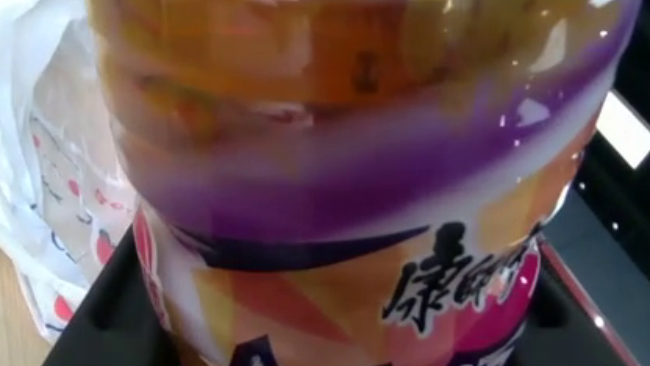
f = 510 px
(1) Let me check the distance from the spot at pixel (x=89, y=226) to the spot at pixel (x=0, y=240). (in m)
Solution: 0.12 m
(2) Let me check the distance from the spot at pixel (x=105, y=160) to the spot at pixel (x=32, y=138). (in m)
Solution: 0.10 m
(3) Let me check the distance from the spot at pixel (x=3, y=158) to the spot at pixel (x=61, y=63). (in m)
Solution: 0.13 m
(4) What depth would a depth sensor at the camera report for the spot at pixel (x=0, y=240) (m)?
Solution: 0.22 m
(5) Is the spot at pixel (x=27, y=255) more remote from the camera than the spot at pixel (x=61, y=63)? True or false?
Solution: false
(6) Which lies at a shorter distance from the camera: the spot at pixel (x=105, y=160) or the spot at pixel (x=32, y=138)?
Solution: the spot at pixel (x=32, y=138)
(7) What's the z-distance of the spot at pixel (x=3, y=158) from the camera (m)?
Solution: 0.26 m
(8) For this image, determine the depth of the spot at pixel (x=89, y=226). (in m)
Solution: 0.34 m
